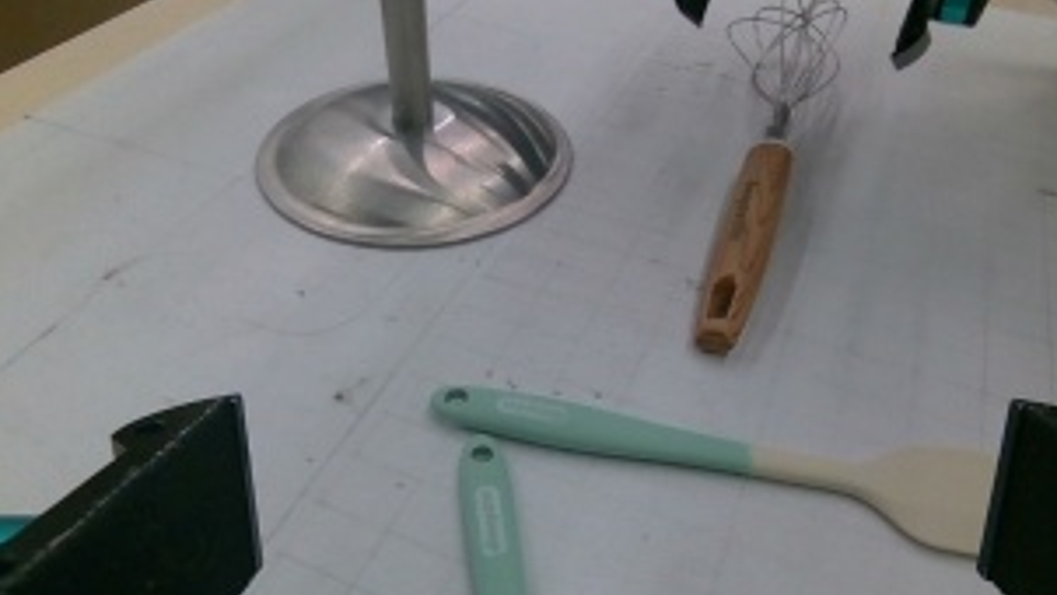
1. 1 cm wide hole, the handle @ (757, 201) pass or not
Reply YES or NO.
NO
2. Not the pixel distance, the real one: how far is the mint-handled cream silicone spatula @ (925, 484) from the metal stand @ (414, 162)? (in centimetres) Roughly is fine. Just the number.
25
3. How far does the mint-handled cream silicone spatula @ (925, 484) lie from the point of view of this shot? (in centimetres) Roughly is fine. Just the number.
24
